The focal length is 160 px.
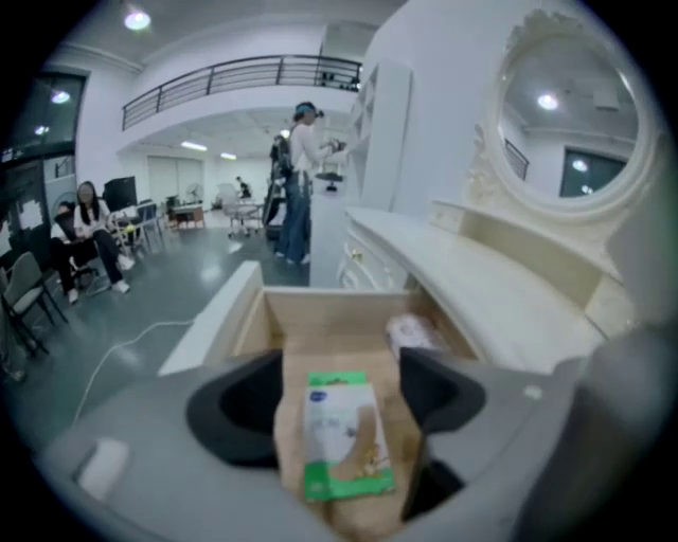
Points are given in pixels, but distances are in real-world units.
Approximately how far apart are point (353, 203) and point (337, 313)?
1053 mm

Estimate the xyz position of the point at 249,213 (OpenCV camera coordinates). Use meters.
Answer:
(-1.447, -0.936, 2.293)

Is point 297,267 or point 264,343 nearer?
point 264,343

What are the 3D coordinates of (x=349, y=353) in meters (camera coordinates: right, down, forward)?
(0.013, 0.111, 0.203)

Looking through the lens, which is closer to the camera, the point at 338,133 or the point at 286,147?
the point at 286,147

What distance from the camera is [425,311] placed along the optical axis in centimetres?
22.6

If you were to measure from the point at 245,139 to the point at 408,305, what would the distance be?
222.27 inches

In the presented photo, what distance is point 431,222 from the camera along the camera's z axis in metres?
0.505

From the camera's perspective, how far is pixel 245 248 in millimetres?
2008

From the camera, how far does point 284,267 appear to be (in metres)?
1.625

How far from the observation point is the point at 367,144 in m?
1.059

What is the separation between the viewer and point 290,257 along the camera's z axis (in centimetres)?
167.4

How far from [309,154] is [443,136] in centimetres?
107.3

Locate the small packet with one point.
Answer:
(337, 433)

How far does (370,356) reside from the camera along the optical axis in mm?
201

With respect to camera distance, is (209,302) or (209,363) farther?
(209,302)

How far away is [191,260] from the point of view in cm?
159.6

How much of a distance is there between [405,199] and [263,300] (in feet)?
3.546
